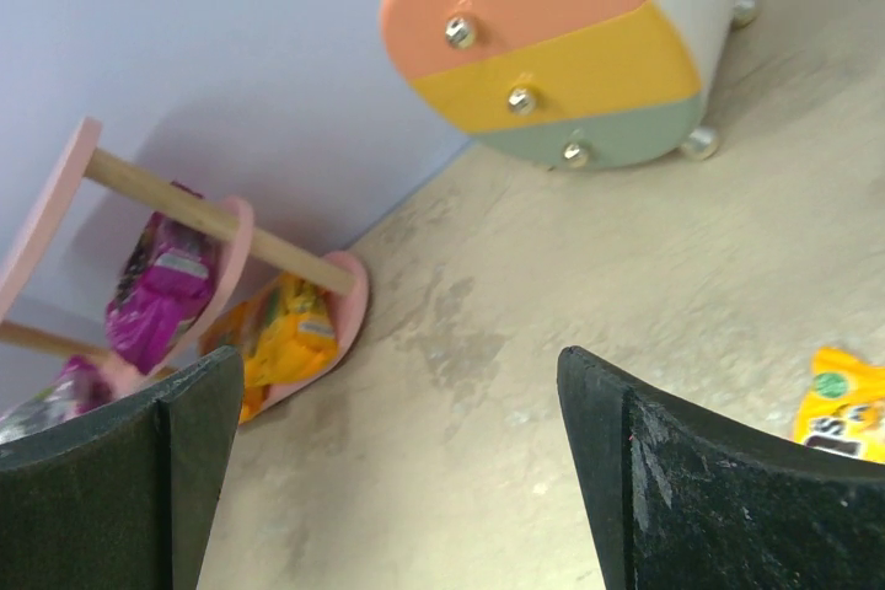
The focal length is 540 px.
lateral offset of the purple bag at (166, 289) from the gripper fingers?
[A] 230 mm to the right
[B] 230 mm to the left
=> B
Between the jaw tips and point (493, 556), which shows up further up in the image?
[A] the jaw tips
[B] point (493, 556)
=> A
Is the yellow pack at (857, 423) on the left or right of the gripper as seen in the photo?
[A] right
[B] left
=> A
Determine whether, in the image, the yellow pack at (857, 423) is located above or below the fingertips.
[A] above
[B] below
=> B
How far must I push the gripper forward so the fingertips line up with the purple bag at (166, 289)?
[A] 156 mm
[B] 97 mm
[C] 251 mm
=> C
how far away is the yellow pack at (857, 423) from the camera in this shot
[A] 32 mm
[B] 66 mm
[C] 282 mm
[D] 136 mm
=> C
